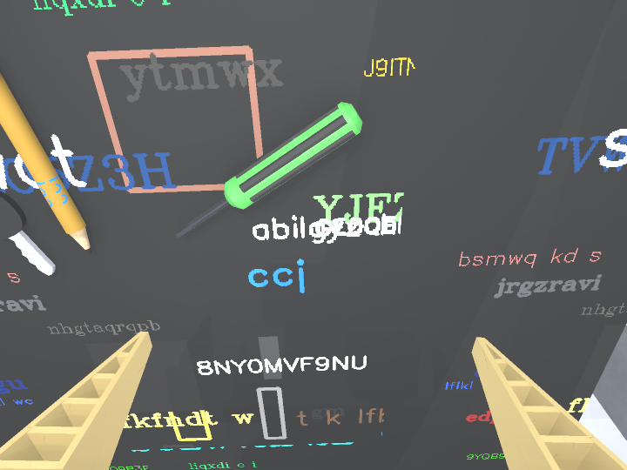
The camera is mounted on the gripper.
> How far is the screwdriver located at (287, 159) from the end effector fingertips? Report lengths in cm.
7.9 cm
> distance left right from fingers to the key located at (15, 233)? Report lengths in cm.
15.0 cm left
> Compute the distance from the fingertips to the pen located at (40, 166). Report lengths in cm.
14.5 cm
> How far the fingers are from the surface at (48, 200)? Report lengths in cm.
14.4 cm
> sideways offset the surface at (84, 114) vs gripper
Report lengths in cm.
10.1 cm left
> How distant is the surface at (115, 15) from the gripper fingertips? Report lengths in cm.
14.5 cm
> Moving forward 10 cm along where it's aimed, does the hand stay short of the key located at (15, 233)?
no
